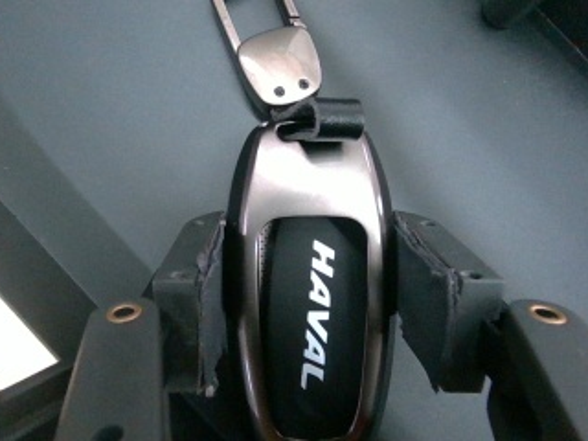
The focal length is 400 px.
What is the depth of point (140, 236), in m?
0.110
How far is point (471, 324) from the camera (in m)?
0.069
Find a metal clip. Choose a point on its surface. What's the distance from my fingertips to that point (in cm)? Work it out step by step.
Where the fingertips would meet: pixel (306, 243), depth ≈ 11.2 cm
Metal clip: pixel (280, 63), depth ≈ 10.8 cm
Ahead = object depth - fingertip depth = 10.8 - 11.2 = -0.4 cm
Right of the fingertips ≈ -0.7 cm
Down from the fingertips ≈ -4.9 cm
Distance = √(ahead² + right² + down²) = √((-0.4)² + (-0.7)² + (-4.9)²) = 5.0 cm
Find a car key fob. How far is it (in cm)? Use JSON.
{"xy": [309, 304], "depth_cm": 8.8}
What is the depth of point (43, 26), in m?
0.113
